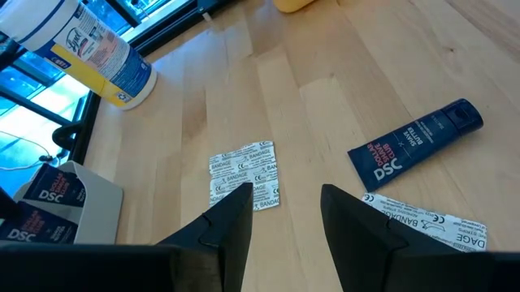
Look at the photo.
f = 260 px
Compared with the dark tube marked dsc at (414, 146), is the silvery packet at (244, 172) on the right or the left in the picture? -> Left
Is the dark tube marked dsc at (414, 146) thinner than 0.02 m across? -> No
